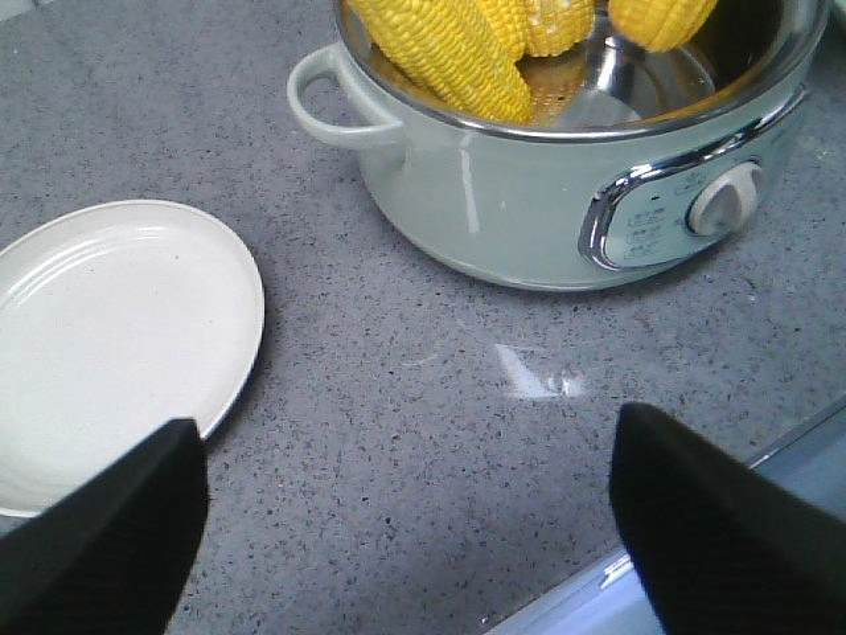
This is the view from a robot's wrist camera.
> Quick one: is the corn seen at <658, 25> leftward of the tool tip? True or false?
False.
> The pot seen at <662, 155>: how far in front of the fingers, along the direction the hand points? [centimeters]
17.3 centimeters.
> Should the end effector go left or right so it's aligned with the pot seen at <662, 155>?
Easy: right.
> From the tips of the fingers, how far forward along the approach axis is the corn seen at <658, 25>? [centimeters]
Around 25.6 centimeters to go.
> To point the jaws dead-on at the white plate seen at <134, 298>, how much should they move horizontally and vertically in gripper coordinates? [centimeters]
To center the white plate seen at <134, 298> on the tool axis, the gripper moves 16.3 centimeters left and 8.2 centimeters down.
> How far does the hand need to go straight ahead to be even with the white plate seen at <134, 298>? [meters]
Approx. 0.276 meters.
